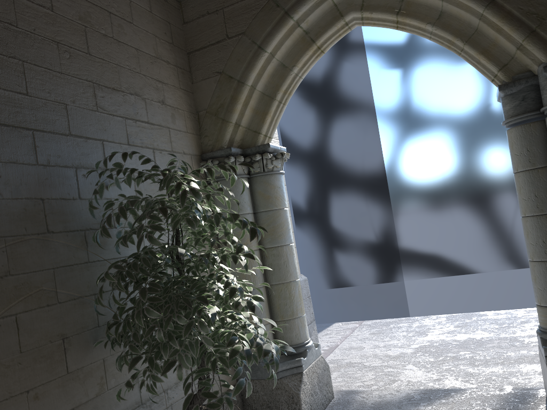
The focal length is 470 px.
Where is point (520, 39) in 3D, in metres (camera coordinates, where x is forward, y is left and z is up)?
(2.24, -1.17, 0.89)

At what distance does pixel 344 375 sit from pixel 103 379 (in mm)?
2210

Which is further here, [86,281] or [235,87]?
[235,87]

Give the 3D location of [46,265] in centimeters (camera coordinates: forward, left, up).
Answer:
(180, 86, -14)

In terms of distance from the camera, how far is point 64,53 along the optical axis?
204 cm

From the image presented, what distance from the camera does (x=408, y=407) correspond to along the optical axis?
114 inches

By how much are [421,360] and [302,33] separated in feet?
8.57

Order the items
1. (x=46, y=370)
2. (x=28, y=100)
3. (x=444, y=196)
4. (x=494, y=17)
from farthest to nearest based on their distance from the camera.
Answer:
(x=444, y=196)
(x=494, y=17)
(x=28, y=100)
(x=46, y=370)

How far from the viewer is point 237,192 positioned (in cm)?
289

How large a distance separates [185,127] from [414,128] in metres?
2.29

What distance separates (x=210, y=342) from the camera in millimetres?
1696

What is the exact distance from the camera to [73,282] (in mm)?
1896

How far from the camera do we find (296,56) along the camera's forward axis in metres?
2.85

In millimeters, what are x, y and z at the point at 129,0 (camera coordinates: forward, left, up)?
(2518, 766, 1205)

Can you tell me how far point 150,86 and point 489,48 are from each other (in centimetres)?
179

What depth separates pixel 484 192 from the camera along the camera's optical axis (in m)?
4.03

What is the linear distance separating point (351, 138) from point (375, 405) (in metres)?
2.47

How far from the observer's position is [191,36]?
116 inches

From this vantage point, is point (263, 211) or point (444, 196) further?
point (444, 196)

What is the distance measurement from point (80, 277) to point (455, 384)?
2.48 meters

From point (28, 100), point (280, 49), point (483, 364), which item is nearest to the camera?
point (28, 100)

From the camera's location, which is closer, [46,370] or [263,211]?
[46,370]

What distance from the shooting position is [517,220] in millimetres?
3938
